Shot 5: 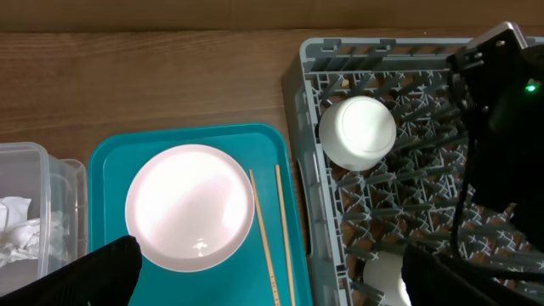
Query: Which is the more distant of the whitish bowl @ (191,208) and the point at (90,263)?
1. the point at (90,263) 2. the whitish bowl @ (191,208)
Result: 2
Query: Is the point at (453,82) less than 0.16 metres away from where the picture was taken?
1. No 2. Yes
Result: 1
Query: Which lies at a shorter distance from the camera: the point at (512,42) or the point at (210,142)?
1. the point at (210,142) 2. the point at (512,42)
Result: 2
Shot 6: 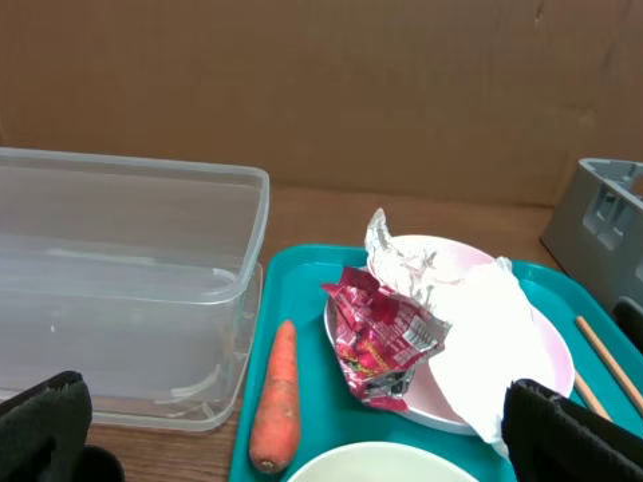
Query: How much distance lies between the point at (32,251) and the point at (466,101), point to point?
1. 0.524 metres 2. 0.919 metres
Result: 1
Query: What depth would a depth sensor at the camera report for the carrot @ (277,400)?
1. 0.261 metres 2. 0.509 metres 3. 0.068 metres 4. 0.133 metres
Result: 1
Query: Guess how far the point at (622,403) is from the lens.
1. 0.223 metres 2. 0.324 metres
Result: 2
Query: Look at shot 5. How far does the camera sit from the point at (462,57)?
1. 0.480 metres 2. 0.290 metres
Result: 2
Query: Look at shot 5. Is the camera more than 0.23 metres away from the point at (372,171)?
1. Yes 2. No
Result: 1
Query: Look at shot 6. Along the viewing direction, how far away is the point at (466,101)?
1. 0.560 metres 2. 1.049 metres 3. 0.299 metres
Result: 1
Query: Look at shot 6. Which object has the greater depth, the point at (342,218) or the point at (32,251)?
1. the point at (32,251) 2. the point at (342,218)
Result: 2
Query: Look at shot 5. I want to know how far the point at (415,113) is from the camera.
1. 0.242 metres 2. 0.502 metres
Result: 2
